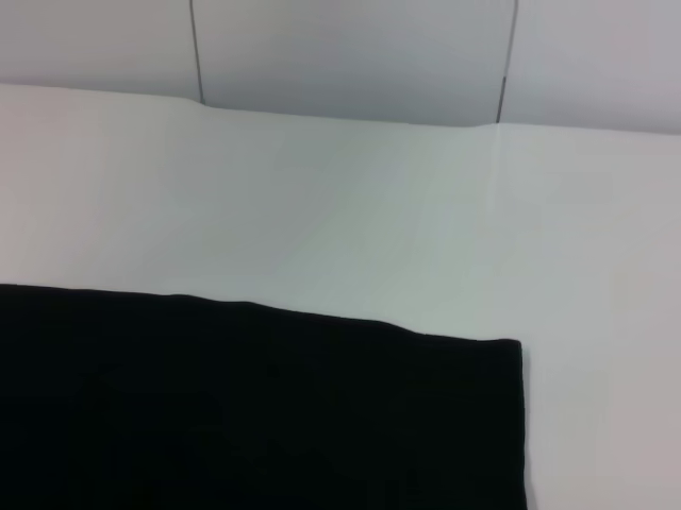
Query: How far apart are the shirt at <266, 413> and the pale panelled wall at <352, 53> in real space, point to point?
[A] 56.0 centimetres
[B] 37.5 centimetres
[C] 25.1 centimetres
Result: [A]
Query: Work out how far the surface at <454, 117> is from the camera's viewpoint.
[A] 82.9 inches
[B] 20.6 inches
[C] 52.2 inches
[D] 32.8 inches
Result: [D]
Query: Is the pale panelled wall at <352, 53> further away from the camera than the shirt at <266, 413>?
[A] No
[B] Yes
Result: [B]
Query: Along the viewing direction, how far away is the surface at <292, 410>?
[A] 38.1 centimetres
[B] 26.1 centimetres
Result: [A]
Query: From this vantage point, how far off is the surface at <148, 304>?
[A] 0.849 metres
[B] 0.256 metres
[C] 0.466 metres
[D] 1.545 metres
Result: [C]
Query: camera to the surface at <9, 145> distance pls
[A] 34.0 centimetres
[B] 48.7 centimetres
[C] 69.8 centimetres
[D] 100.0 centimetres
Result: [C]
